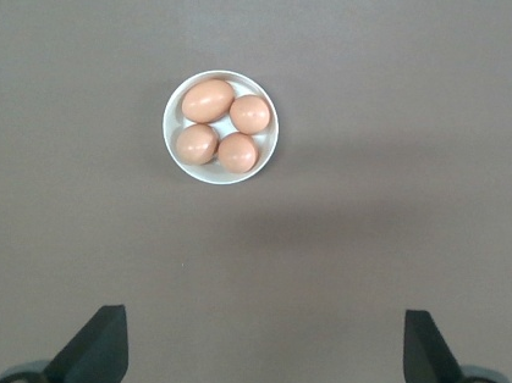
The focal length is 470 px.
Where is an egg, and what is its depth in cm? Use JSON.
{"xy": [207, 103], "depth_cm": 49.2}
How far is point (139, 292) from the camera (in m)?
0.567
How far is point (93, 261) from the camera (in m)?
0.559
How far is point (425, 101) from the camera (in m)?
0.535
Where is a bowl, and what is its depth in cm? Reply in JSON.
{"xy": [213, 173], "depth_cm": 50.6}
